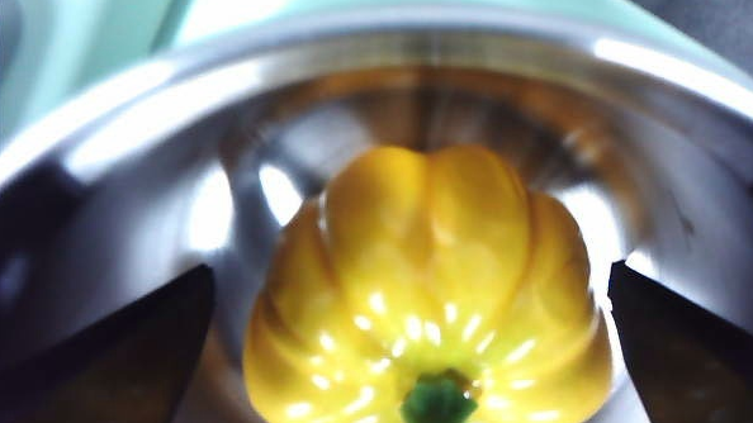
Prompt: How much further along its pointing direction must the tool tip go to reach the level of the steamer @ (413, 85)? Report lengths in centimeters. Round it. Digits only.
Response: 6

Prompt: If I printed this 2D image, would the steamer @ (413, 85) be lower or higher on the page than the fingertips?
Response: Higher.

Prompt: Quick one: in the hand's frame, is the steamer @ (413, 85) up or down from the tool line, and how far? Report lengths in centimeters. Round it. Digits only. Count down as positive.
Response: -3

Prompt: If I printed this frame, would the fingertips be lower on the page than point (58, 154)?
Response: Yes.

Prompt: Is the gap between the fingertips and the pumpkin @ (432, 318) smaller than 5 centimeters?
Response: Yes.

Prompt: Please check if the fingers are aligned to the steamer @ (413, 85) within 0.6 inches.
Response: No.

